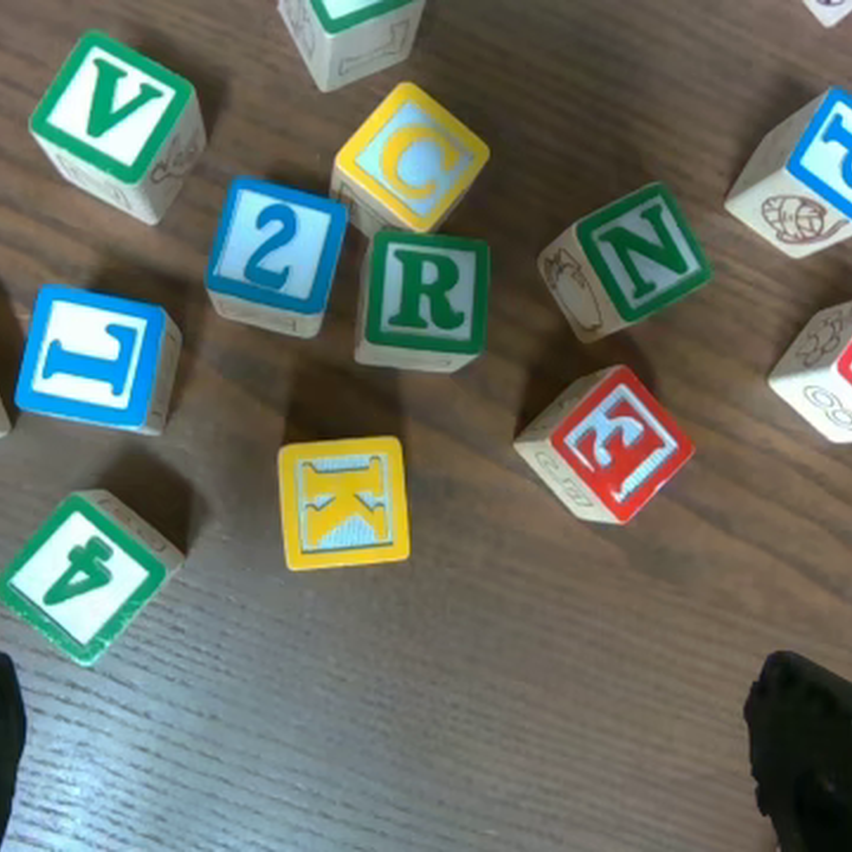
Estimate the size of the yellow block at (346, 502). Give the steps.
True span ≈ 3.0 cm
Edges: (283, 508), (406, 498)
Apparent span = √((406 - 283)² + (508 - 498)²) = 123 px
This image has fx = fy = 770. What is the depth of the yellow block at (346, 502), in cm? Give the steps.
Distance from the camera = focal length × true span / apparent span = 770 × 3.0 / 123 = 18.8 cm
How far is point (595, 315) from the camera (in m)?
0.208
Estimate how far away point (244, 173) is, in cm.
21.8
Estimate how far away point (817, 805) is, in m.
0.077
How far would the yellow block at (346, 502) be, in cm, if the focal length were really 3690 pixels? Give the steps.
Distance from the camera = focal length × true span / apparent span = 3690 × 3.0 / 123 = 90.0 cm
